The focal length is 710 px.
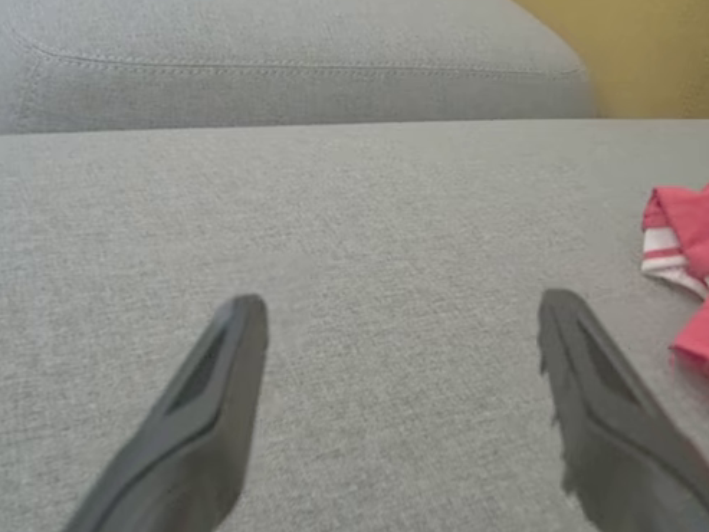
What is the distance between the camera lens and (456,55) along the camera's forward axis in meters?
0.62

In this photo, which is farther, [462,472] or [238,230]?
[238,230]

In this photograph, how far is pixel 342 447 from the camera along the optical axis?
193 millimetres

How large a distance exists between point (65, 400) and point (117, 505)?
0.438 feet

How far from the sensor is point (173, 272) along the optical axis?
0.804 ft

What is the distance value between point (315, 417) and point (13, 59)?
43.6cm

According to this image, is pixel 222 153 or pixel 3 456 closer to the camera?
pixel 3 456

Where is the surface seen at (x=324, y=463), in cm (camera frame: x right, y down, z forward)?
(-0.8, 5.3, 18.9)

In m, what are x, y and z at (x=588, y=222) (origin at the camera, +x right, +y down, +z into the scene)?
(0.109, -0.020, 0.320)

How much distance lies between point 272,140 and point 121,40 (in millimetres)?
224

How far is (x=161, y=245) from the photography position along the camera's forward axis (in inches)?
10.16

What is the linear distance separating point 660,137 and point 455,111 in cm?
20.4

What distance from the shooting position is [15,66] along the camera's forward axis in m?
0.51

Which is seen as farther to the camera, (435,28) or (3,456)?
(435,28)

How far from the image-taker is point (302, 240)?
27.1 cm

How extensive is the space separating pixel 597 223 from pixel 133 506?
0.28 m

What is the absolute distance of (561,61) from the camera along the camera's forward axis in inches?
27.27

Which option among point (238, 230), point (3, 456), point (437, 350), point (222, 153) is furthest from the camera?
point (222, 153)

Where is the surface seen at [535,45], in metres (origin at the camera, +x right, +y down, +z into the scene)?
(0.179, -0.219, 0.684)

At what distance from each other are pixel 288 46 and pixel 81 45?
0.500 feet

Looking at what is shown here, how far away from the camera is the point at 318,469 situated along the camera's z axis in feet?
0.61

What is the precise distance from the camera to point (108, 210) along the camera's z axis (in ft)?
0.90

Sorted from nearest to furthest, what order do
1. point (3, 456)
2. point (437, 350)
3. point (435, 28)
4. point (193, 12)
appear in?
point (3, 456) → point (437, 350) → point (193, 12) → point (435, 28)
